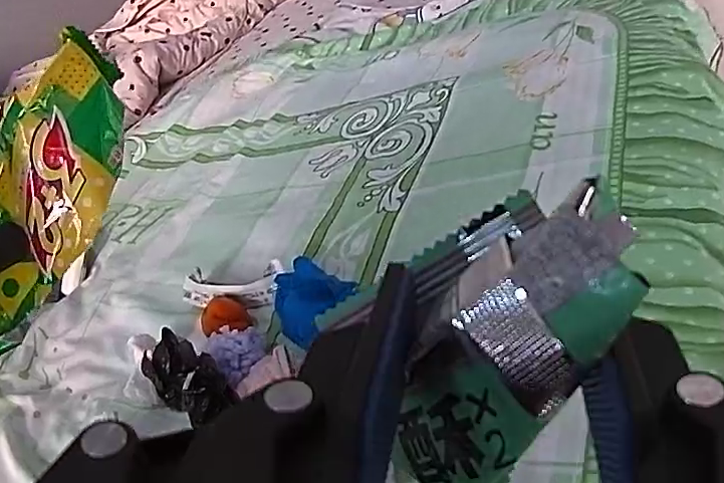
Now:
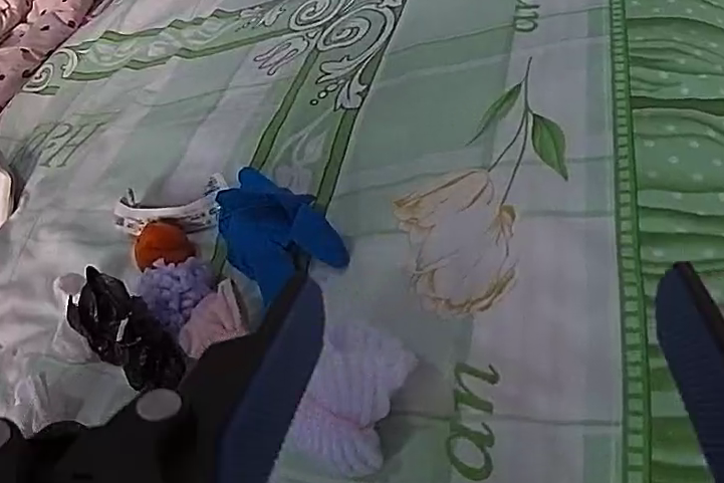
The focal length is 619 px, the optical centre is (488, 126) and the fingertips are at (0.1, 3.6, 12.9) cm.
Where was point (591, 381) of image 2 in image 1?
[563, 432]
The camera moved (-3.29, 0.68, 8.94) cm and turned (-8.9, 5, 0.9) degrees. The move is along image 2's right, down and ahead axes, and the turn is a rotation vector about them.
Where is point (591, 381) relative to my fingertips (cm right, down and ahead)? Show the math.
In image 1: (563, 432)
Lens distortion: noticeable, but triangulation still works here
With the camera's turn undone = (563, 432) rotated by (8.9, -5, -0.9) degrees = (509, 318)
Shift in x = 509 - 591 = -82 px
Pixels from centre = 509 - 488 = 21 px
Depth = (focal length * move right - pixels from centre * move ahead) / shift = (619 * (-3.29) - 21 * 8.94) / (-82) = (-2036.51 - 187.74) / (-82) = -2224.25 / (-82) = 27.1 cm
Right of the camera ~ 4.9 cm
Down from the camera ~ 12.0 cm
From the fingertips = (right, down, depth) - fingertips = (4.9, 12.0, 27.1) - (0.1, 3.6, 12.9) = (4.8, 8.4, 14.2) cm
Would closing now pinch that exact spot? no
